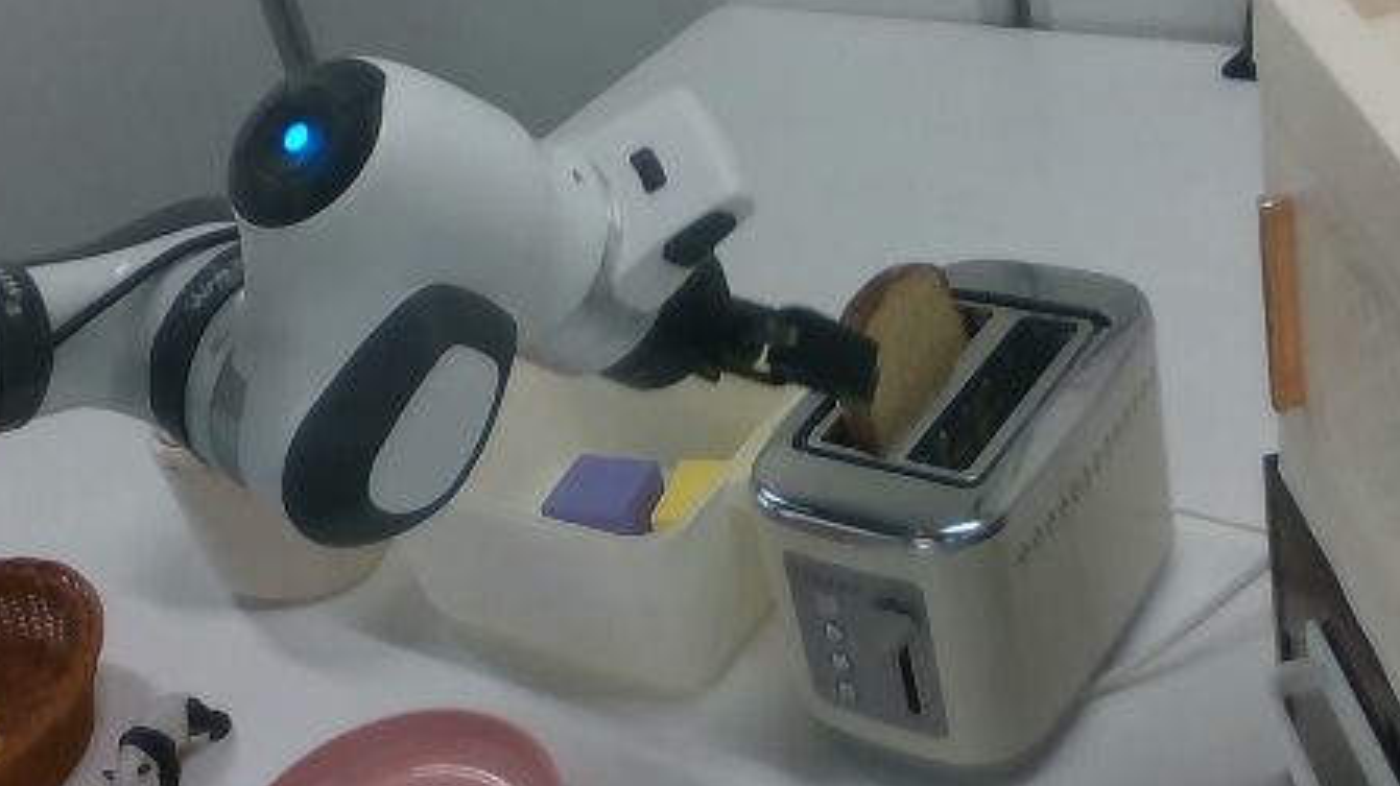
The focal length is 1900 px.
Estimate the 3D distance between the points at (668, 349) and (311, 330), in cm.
18.8
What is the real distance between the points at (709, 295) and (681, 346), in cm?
2.6
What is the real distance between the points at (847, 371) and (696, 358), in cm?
7.7
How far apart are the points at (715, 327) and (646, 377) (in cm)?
3.7
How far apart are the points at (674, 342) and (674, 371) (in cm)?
2.0
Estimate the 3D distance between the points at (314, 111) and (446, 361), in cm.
10.2
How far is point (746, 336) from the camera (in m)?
0.852
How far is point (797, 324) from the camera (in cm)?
83.6
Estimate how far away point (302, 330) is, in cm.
68.4
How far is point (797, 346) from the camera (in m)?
0.835
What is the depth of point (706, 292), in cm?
82.8
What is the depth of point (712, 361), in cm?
86.9
